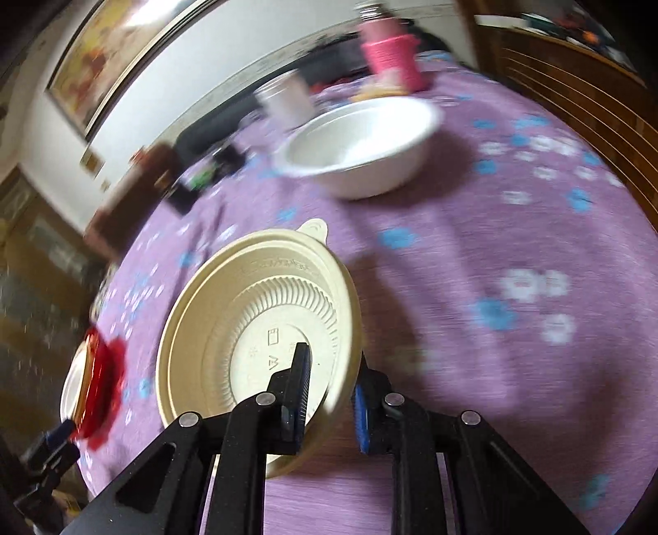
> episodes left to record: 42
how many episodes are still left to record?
42 episodes
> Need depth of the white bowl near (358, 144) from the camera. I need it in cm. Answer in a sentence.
The z-distance from the camera to the white bowl near (358, 144) is 25.0 cm.
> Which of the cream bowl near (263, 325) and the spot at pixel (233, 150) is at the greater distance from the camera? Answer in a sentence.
Out of the cream bowl near (263, 325) and the spot at pixel (233, 150), the one further from the camera is the spot at pixel (233, 150).
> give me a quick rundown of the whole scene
A black two-jaw gripper is over a table with a purple floral cloth, right by a cream-coloured bowl. Further back are a white bowl, a white cup and a pink container, with some red and white dishware at the left edge. Behind the table there's a framed picture on a pale wall and some wooden furniture.
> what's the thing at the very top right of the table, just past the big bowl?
It's a pink container with a metallic-looking top.
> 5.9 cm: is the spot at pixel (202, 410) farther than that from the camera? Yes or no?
Yes.
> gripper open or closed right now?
The gripper is open, with a clear gap between its two jaws.
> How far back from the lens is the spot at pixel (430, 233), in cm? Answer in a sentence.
The image puts the spot at pixel (430, 233) at a depth of 15.9 cm.
